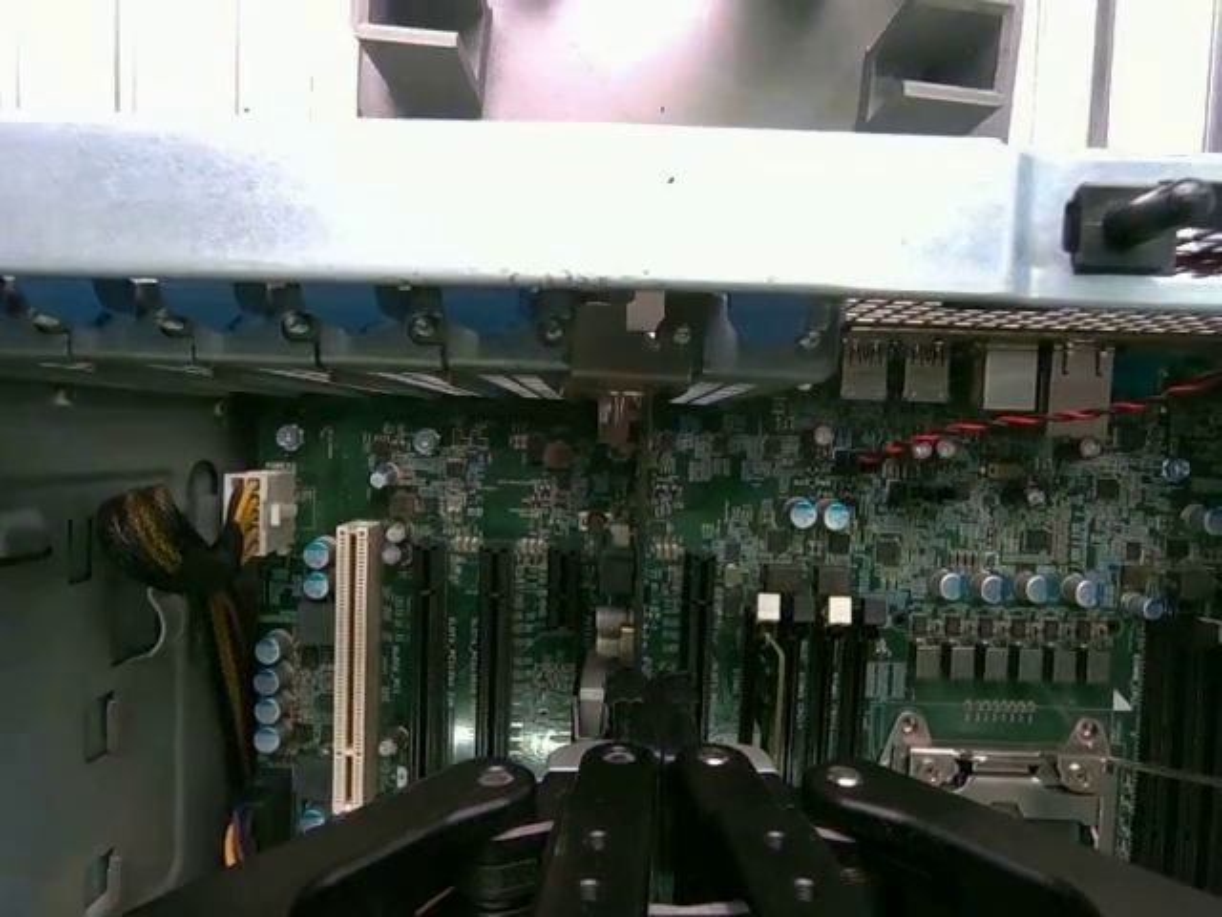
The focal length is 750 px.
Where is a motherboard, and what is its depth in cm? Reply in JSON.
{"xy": [930, 606], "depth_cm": 23.0}
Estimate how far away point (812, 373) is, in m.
0.121
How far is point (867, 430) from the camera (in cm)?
22.6
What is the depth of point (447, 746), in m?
0.232
